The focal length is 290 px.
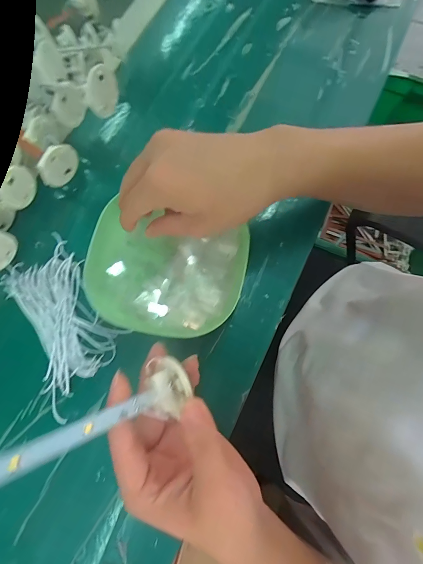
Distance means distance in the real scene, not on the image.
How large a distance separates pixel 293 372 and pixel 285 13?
0.48m

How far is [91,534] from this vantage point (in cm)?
23.8

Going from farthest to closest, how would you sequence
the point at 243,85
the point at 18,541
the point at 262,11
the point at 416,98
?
the point at 416,98 > the point at 262,11 > the point at 243,85 > the point at 18,541

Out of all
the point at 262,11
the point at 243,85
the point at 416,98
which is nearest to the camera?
the point at 243,85

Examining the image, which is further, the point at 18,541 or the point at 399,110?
the point at 399,110

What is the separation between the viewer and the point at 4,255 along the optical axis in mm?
280

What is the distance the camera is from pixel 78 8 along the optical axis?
0.38m

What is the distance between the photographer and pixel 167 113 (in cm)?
34.5

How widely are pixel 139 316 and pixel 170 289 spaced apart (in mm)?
38

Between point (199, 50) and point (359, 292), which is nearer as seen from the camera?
point (199, 50)

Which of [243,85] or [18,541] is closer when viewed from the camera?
[18,541]

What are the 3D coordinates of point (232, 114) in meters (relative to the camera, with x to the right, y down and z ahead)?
(0.024, -0.193, 0.340)

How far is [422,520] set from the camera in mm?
167

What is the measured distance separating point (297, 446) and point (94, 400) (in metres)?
0.26

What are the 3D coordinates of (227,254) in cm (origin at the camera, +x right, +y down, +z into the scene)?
(1.5, -2.6, 28.0)

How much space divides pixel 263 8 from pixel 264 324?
16.62 inches

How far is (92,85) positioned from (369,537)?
0.41 metres

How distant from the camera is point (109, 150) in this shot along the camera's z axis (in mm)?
343

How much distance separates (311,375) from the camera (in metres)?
0.35

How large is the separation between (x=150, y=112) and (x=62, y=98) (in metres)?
0.10

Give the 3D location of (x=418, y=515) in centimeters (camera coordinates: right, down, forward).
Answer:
(12.1, 13.6, 17.1)

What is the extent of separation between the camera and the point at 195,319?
269 mm

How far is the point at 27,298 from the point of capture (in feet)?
0.92
